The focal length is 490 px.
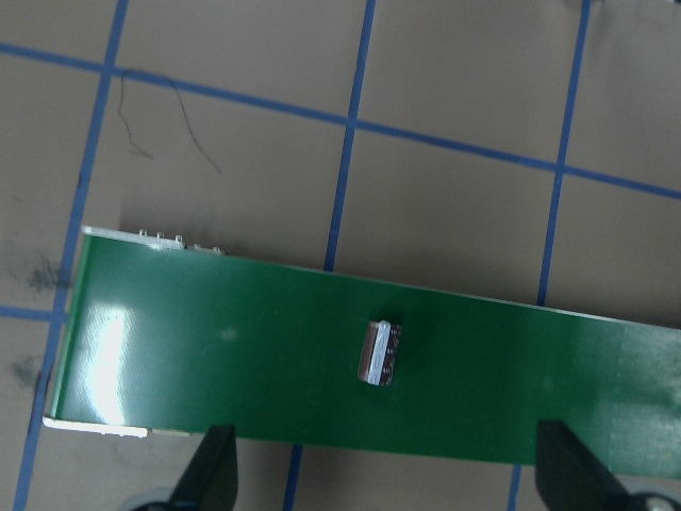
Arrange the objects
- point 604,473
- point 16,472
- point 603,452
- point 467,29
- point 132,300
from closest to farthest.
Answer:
point 604,473 → point 132,300 → point 16,472 → point 603,452 → point 467,29

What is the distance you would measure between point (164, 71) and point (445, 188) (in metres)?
0.31

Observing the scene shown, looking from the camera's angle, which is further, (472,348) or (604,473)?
(472,348)

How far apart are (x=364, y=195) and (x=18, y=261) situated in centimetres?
33.6

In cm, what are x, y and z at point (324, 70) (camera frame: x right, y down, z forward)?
(-2.3, -19.4, 52.0)

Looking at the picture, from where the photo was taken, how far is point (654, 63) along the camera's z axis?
0.60 m

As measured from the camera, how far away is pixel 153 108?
485 millimetres

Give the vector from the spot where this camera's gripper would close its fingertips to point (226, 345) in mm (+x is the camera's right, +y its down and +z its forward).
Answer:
(-113, 19, 259)

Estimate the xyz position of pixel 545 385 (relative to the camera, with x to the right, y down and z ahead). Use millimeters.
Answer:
(192, 126, 473)

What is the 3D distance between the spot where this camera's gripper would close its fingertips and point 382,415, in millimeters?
293

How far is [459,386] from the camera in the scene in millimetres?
457

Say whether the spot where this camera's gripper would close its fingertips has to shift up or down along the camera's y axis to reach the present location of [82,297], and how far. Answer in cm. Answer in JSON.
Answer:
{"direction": "up", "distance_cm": 2.4}

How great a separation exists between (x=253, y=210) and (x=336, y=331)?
6.02 inches

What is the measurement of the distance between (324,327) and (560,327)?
0.23 metres

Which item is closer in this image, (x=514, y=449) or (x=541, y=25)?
(x=514, y=449)

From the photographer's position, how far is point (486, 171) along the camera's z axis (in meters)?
0.55

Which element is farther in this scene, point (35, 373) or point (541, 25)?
point (541, 25)

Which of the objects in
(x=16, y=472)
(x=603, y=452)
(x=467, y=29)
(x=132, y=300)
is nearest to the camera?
(x=132, y=300)

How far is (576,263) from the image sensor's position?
56.2cm

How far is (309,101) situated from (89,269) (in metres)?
0.27

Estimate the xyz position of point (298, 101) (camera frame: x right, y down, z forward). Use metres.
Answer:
(-0.049, -0.159, 0.513)

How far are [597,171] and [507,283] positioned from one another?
0.576ft

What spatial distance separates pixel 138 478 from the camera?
0.46 meters

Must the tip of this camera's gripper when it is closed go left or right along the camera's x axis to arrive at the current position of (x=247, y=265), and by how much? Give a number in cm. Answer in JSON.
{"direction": "left", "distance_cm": 9.7}

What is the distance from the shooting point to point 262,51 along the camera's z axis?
1.669ft

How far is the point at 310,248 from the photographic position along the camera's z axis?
50.6 centimetres

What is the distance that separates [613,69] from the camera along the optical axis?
23.01 inches
